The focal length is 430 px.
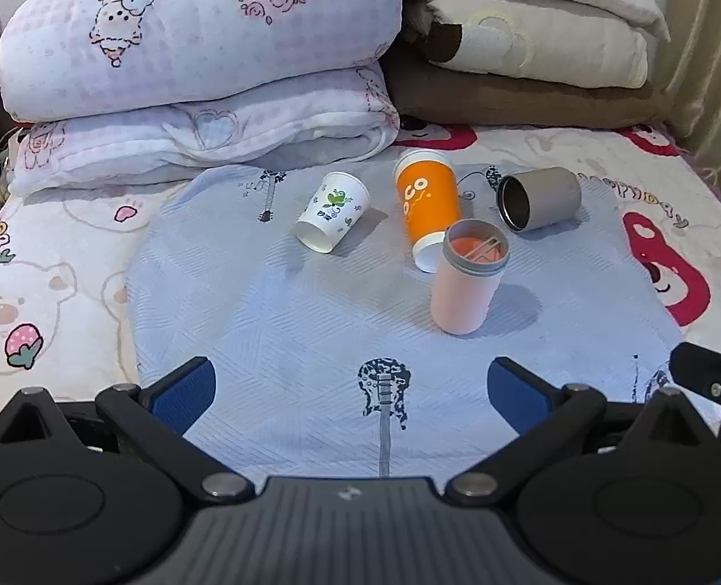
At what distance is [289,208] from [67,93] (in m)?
0.377

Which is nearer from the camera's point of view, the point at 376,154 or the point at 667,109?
the point at 376,154

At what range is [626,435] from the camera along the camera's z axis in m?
0.072

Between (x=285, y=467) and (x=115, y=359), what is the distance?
23.9cm

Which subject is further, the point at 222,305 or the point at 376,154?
the point at 376,154

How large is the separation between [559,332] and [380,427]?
22.8 cm

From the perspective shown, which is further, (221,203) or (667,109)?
(667,109)

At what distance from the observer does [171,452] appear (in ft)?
0.228

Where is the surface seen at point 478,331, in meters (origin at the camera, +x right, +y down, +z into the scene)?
(0.126, 0.043, 0.444)

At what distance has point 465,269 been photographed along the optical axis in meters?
0.359

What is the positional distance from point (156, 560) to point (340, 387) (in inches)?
14.18

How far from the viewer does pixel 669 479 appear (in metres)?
0.054

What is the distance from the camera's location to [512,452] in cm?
7.2

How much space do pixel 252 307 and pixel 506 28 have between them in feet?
1.987

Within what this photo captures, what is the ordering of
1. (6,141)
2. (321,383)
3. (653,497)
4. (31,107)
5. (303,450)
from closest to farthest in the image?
(653,497), (303,450), (321,383), (31,107), (6,141)

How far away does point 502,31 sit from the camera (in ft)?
1.941

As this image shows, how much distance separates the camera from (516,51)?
61.9 centimetres

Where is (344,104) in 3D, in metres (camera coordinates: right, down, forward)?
(-0.022, -0.272, 0.575)

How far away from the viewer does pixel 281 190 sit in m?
0.582

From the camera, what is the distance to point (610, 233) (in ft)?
1.821

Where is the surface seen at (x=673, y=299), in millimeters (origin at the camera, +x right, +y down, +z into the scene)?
(459, 21, 502)

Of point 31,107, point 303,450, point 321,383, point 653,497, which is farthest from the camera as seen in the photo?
point 31,107

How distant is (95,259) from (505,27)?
743mm
